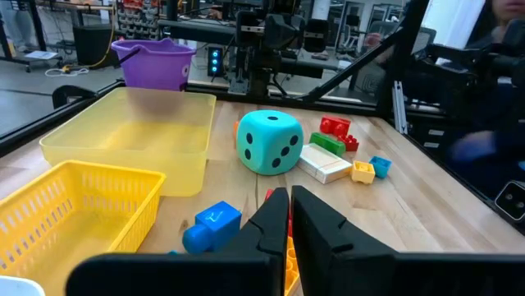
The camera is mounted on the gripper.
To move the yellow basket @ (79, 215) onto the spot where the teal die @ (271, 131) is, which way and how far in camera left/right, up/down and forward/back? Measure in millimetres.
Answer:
right: 215 mm, then up: 99 mm, then forward: 80 mm
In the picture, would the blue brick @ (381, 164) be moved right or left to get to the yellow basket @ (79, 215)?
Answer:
left
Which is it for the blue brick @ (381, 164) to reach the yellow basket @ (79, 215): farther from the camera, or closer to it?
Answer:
closer
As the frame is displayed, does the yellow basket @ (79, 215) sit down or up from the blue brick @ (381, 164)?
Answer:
down
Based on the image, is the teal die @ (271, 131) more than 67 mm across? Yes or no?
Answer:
yes
